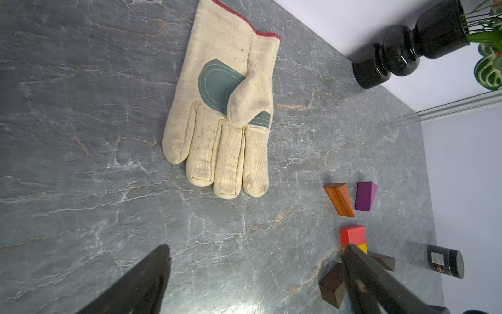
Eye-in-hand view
90 millimeters forward along the gripper axis — would that still leave it short of the red block at pixel x=353, y=233? Return a boolean. -> true
If the gripper were to line up with the red block at pixel x=353, y=233, would it shift left or right? -> right
